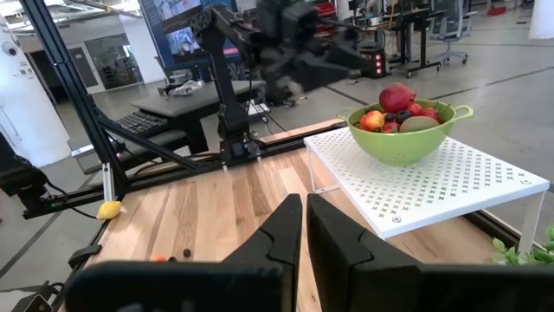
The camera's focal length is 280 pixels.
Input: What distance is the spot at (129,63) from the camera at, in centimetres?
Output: 450.0 centimetres
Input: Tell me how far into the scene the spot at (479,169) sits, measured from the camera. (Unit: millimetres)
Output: 389 millimetres
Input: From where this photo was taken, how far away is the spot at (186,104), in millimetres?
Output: 1147 millimetres
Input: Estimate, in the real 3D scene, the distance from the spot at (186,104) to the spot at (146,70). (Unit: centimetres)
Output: 401.7 centimetres
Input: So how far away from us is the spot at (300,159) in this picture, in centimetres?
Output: 82.4 centimetres
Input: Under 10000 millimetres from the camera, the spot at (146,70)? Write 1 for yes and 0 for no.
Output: 1
